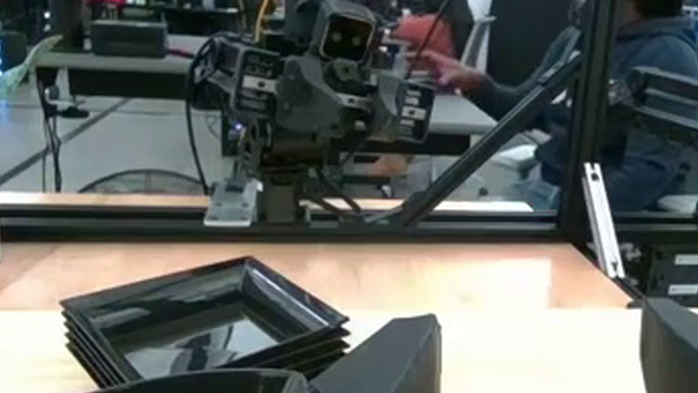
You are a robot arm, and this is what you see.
From the lens, the surface at <688, 391> is about 79 mm away.
From the lens, the surface at <477, 129> is about 1231 mm away.
The surface at <629, 222> sits 854 mm from the camera.
